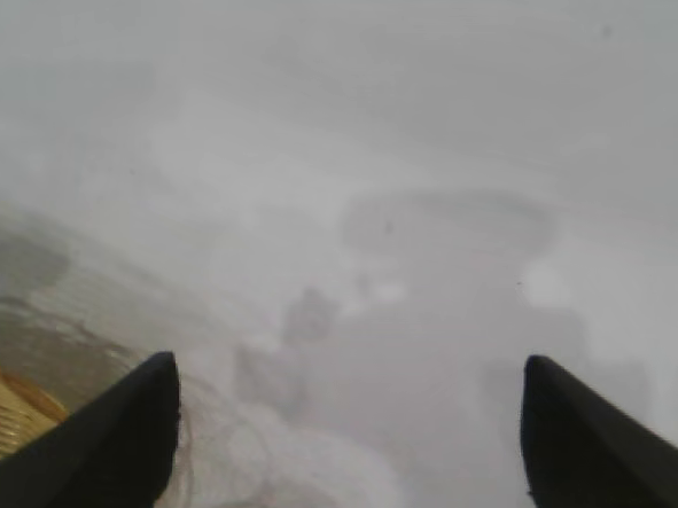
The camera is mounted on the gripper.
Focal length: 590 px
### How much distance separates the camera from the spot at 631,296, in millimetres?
218 millimetres.

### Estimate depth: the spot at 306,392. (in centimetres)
24.0 centimetres.

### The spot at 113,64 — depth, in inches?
10.4 inches.

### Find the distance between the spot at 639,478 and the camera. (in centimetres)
7.7 centimetres.

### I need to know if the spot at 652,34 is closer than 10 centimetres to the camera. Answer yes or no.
No.

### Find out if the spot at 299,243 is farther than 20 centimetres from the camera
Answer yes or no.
Yes.

